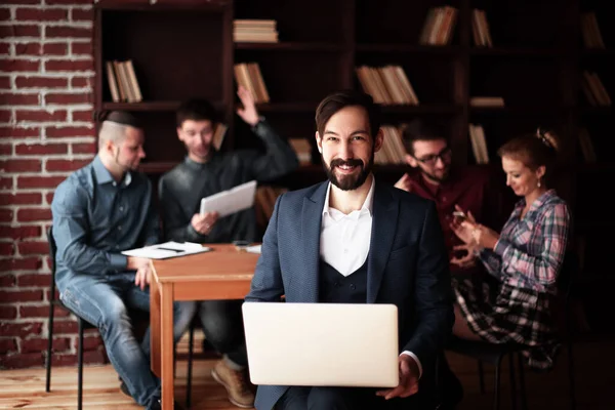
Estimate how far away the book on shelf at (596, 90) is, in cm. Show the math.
Opposite edges: (584, 70), (603, 106)
True size ≈ 25.6 cm
Size in the image = √((603 − 584)² + (106 − 70)²) = 41 px
Focal length ≈ 740 px
Distance from the camera = focal length × true size / size in the image = 740 × 25.6 / 41 = 462.0 cm
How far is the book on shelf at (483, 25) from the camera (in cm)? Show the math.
Opposite edges: (477, 8), (484, 47)
True size ≈ 23.6 cm
Size in the image = √((484 − 477)² + (47 − 8)²) = 40 px
Distance from the camera = focal length × true size / size in the image = 740 × 23.6 / 40 = 436.6 cm
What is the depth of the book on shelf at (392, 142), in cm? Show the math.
Opposite edges: (388, 125), (388, 164)
True size ≈ 23.2 cm
Size in the image = 164 − 125 = 39 px
Distance from the camera = focal length × true size / size in the image = 740 × 23.2 / 39 = 440.2 cm
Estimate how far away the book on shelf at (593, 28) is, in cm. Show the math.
Opposite edges: (585, 12), (596, 48)
True size ≈ 23.7 cm
Size in the image = √((596 − 585)² + (48 − 12)²) = 38 px
Distance from the camera = focal length × true size / size in the image = 740 × 23.7 / 38 = 461.5 cm
